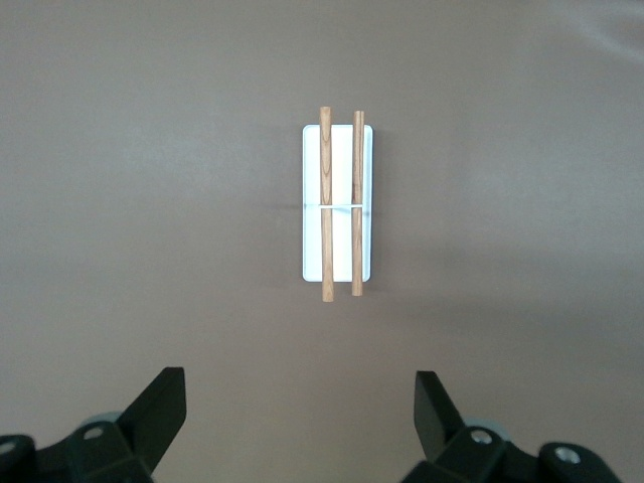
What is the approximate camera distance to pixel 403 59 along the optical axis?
1.912 ft

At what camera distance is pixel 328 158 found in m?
0.473

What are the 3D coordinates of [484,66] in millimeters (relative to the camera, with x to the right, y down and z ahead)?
(240, -269, 582)

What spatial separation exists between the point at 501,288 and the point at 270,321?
37.3 centimetres

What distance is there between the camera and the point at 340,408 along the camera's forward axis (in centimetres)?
64.2

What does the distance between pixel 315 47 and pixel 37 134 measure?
1.476 ft

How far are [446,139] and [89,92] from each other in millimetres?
552

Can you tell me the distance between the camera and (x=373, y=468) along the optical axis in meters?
0.652

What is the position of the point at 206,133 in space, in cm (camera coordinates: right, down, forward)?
(-18.2, -17.3, 59.8)

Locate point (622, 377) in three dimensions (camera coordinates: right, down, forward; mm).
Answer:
(483, 214, 628)

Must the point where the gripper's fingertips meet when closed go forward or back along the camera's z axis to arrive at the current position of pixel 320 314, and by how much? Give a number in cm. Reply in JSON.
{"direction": "forward", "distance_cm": 46.2}

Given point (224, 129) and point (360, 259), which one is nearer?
point (360, 259)

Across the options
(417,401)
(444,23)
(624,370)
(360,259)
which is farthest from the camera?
(624,370)

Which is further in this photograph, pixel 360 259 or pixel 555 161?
pixel 555 161

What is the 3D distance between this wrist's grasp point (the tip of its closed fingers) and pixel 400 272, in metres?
0.472

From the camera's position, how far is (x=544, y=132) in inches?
23.26

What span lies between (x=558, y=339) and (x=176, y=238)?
0.633 meters

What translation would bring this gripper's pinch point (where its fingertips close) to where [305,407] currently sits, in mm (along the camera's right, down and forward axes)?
(-22, 204, 479)

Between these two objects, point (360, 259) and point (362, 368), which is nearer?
point (360, 259)

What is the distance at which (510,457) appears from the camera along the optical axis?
10.4cm

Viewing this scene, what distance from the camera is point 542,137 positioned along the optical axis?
1.941 feet

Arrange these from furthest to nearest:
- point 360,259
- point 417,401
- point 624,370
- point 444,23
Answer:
point 624,370 → point 444,23 → point 360,259 → point 417,401

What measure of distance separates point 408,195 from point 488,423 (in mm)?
399

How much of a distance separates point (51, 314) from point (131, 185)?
0.252 meters

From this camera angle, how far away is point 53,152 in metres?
0.603

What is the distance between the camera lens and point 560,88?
0.584m

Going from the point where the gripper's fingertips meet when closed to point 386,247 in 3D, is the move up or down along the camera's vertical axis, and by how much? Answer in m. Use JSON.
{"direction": "up", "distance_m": 0.060}
